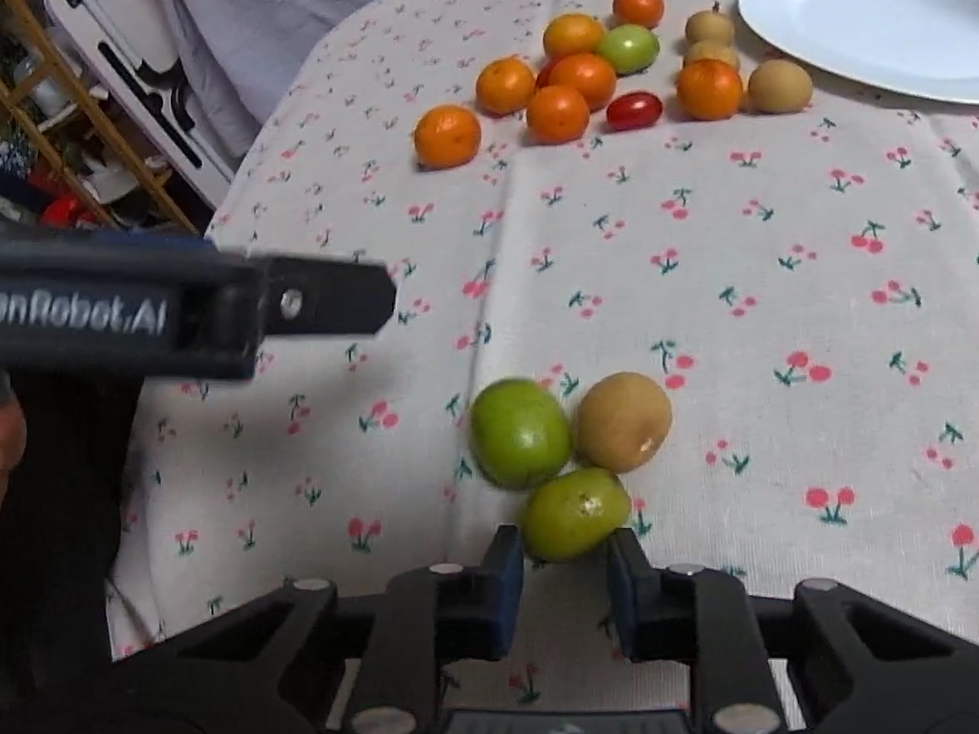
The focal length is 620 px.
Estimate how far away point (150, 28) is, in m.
0.635
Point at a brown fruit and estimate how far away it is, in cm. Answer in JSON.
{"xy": [624, 420], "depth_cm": 17.3}
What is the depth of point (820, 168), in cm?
23.4
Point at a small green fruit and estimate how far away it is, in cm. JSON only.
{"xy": [577, 516], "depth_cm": 14.9}
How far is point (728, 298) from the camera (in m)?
0.210
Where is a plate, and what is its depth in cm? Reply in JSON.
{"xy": [905, 26], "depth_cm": 27.9}
